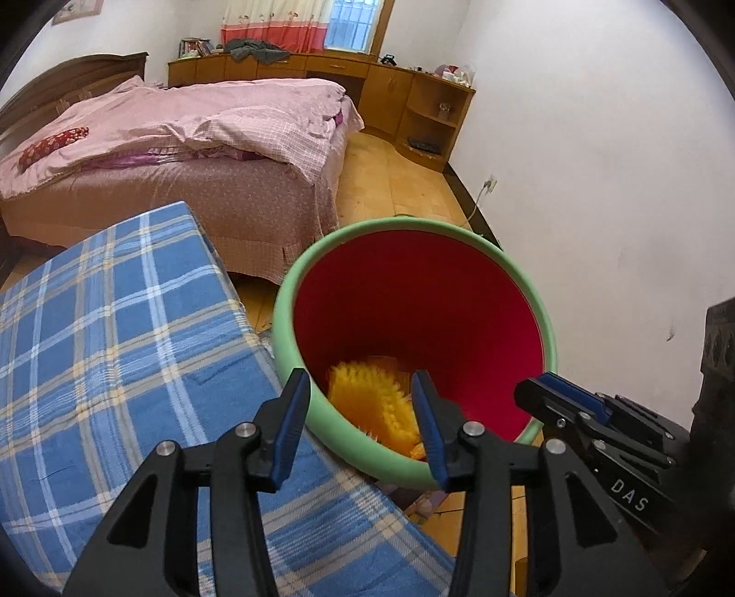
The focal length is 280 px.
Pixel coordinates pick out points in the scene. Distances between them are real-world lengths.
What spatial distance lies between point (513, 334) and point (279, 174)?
1.973ft

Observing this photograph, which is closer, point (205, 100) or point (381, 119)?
point (205, 100)

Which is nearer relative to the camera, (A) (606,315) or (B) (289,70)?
(A) (606,315)

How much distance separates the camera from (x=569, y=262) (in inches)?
32.82

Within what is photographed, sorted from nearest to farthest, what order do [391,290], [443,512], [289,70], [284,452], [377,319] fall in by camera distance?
1. [284,452]
2. [391,290]
3. [377,319]
4. [443,512]
5. [289,70]

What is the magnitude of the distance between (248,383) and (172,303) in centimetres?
9.8

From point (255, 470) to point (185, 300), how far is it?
181mm

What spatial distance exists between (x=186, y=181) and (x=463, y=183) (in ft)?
5.65

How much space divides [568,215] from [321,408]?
3.728 ft

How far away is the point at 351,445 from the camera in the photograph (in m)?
0.13

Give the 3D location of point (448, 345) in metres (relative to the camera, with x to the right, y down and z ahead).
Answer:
(0.110, 0.054, 0.358)

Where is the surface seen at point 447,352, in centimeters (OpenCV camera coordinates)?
(11.1, 6.4, 36.3)

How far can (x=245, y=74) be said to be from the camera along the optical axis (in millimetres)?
1967

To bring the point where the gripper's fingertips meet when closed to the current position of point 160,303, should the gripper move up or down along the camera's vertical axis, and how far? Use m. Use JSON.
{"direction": "up", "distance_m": 0.035}

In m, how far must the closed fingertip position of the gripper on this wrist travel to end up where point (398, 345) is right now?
0.27

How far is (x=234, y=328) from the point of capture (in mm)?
190

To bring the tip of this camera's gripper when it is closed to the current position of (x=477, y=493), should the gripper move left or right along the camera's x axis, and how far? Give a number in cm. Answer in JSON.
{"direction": "right", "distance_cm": 2.7}

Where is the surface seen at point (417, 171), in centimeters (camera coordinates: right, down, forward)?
(42.5, -105.1, 204.5)

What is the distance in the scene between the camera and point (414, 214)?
152.8 centimetres

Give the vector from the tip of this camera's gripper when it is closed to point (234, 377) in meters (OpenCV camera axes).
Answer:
(-0.084, 0.013, 0.036)

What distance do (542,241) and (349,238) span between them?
3.506 feet

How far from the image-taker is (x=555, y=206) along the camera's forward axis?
2.974ft

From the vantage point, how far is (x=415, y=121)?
6.953 ft

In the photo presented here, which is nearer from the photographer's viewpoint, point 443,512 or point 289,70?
point 443,512

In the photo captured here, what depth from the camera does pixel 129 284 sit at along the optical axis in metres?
0.19

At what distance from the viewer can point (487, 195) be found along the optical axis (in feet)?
4.71

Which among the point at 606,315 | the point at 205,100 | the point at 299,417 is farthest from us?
the point at 205,100
